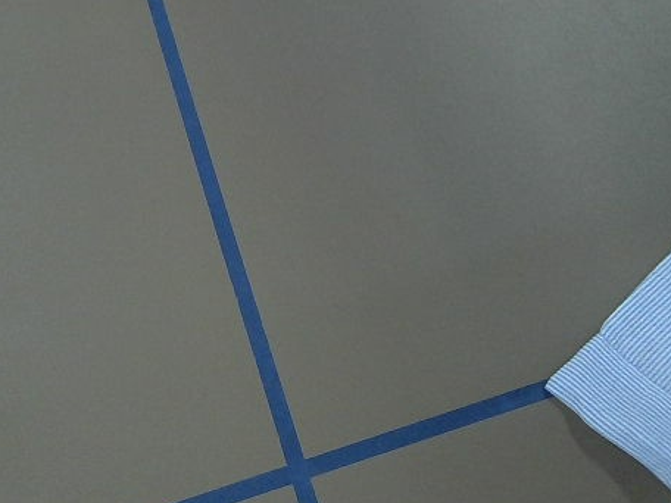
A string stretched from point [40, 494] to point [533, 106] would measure 0.367 m.
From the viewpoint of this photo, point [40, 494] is 0.361 m away.
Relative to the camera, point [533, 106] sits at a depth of 0.433 m.
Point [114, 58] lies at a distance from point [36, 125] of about 0.067 m.
